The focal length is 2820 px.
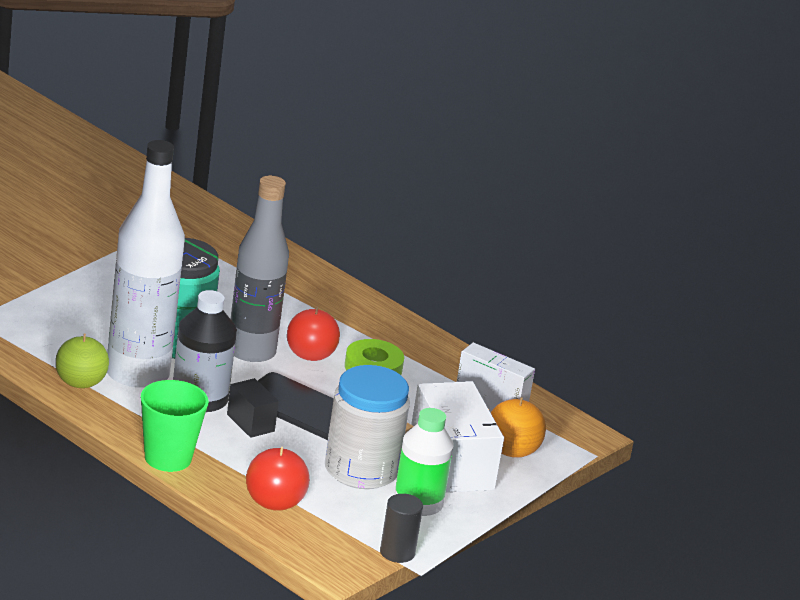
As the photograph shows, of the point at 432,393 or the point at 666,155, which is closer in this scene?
the point at 432,393

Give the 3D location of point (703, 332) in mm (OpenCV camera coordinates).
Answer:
(556, 60, 5157)

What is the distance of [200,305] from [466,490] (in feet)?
1.216

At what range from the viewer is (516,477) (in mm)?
3244

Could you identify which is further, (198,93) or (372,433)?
(198,93)

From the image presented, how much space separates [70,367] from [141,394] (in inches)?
5.69

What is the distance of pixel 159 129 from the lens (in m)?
5.556

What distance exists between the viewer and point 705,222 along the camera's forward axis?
217.54 inches

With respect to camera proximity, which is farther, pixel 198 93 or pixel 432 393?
pixel 198 93

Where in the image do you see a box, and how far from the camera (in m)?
[465,433], 3.174 m

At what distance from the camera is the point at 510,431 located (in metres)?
3.241

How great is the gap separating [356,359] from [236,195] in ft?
6.626

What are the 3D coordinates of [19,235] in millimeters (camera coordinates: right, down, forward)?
(-482, -82, 3567)

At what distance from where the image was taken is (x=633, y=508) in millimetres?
4634

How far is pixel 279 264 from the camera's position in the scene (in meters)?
3.322

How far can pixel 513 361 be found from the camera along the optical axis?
331.2 centimetres

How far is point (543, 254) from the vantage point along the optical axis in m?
5.328

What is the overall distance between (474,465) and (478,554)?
1294 mm
